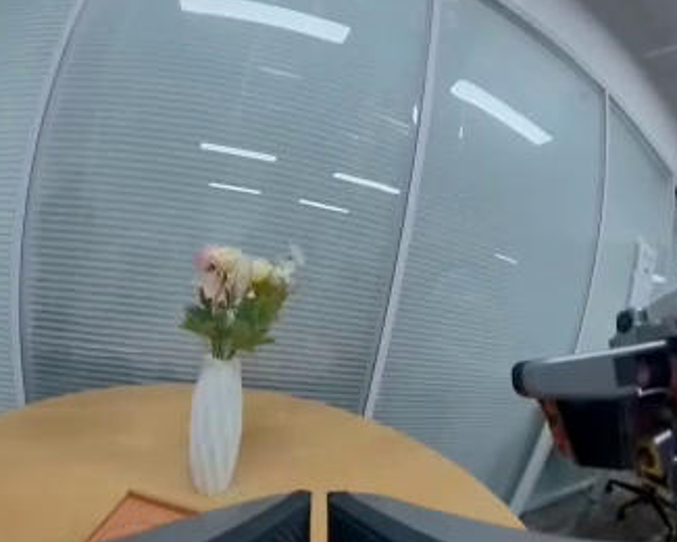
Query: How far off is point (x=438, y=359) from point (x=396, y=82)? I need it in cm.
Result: 93.6 cm
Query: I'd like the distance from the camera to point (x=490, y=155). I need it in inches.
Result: 43.6 in
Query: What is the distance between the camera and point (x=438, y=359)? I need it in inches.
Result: 41.9 in
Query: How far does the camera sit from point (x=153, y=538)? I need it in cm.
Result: 5.4 cm
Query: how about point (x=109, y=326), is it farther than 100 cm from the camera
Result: No
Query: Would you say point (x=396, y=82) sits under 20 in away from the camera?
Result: No
